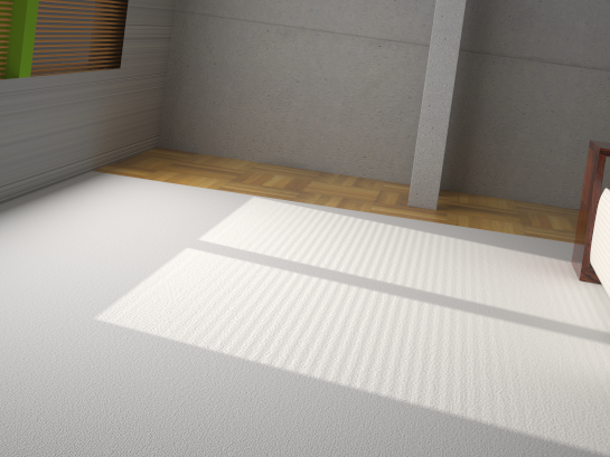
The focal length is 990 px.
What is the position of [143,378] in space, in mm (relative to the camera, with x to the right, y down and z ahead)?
(-499, 461, 3252)

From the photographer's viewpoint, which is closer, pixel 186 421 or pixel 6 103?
pixel 186 421

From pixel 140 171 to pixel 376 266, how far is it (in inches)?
93.9

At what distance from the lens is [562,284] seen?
16.7ft

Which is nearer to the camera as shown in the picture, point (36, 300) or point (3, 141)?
point (36, 300)

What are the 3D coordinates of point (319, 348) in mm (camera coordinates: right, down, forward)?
(57, 431, 3713)

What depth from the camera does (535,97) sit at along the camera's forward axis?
7390 mm

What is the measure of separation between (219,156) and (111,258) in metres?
3.35

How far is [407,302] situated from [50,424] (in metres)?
1.95

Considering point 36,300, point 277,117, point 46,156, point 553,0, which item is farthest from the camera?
point 277,117

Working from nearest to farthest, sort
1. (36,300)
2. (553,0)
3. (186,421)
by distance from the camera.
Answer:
(186,421), (36,300), (553,0)

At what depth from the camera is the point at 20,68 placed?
5261 millimetres

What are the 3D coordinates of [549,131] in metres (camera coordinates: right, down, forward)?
(1.86, -0.73, 7.42)

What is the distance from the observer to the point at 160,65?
7616mm

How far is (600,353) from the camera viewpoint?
4.03m

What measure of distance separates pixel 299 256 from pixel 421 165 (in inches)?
75.8

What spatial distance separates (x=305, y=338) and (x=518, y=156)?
13.6 ft

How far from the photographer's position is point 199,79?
7.78 m

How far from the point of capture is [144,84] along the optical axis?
288 inches

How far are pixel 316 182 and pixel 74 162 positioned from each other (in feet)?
5.85

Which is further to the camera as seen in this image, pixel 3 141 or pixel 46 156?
pixel 46 156

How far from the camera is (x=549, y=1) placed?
7.23 metres

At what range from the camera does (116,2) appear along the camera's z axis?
6657mm
